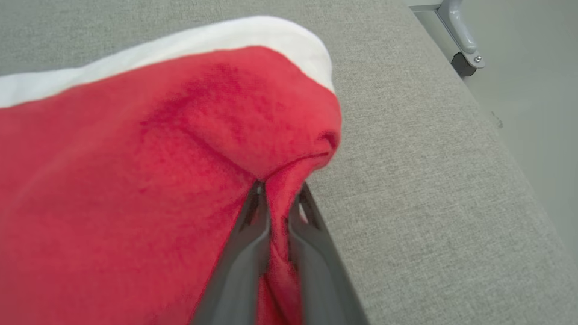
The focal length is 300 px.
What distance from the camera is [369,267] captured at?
157mm

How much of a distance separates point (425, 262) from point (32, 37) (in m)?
0.28

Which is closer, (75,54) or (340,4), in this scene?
(75,54)

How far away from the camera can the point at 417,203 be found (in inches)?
7.05

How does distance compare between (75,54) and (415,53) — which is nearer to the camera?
(75,54)

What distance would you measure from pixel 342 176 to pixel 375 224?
0.106 feet

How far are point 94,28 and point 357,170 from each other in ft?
0.65

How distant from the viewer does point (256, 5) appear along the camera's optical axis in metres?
0.23

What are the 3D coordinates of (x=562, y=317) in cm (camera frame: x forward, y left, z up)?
(15.4, -13.9, -7.9)

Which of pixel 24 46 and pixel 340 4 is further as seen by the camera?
pixel 340 4

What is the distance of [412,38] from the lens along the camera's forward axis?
0.839 feet

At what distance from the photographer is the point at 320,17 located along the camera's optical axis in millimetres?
241

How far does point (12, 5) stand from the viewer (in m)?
0.19

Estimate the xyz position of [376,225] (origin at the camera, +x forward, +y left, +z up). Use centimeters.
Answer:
(16.8, -4.8, -3.5)

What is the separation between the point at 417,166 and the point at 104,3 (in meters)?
0.24

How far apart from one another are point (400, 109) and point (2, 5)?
0.29 m

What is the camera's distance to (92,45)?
0.604 ft

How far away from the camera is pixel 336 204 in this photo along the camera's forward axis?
0.17 meters

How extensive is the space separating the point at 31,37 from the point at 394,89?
250 mm

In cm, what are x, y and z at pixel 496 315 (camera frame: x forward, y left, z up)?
(14.9, -10.1, -7.5)

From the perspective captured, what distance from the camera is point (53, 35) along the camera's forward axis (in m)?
0.18
